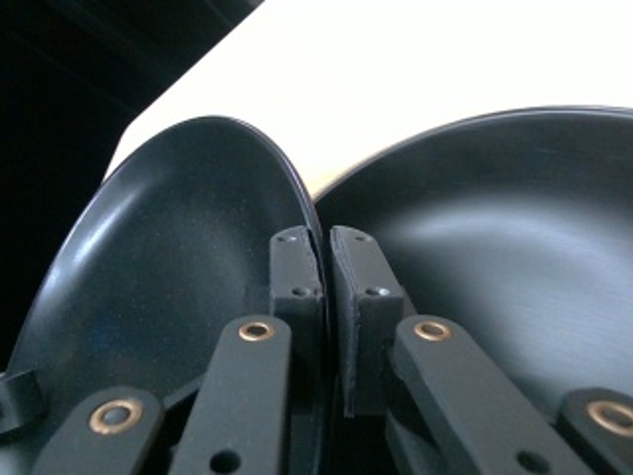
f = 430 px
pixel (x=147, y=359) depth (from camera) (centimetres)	18.4
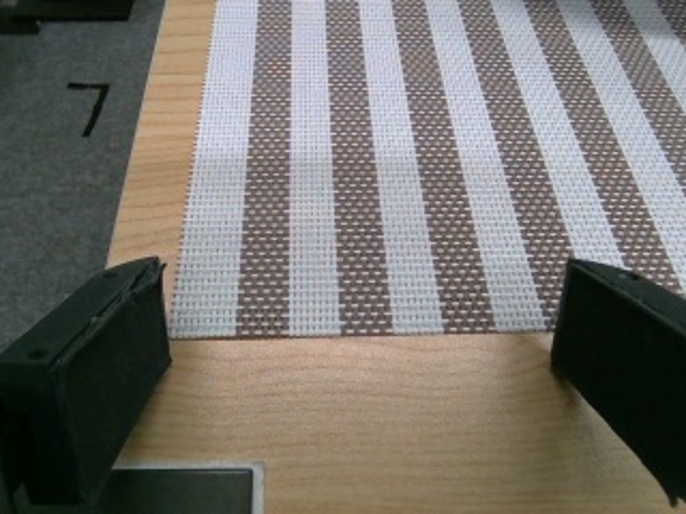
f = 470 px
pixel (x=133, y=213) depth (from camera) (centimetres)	11.5
